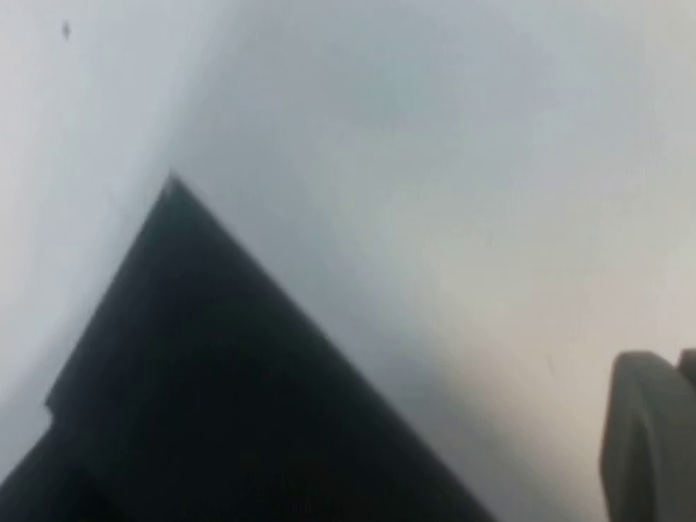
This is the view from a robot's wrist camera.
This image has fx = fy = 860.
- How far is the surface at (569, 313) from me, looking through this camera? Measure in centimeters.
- about 20.0 cm
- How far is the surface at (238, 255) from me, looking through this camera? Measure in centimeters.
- about 22.7 cm
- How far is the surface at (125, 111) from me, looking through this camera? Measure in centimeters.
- about 23.8 cm
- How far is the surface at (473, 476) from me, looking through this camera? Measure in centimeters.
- about 20.8 cm
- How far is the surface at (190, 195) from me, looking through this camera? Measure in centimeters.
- about 23.2 cm
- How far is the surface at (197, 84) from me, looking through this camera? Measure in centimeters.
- about 23.0 cm
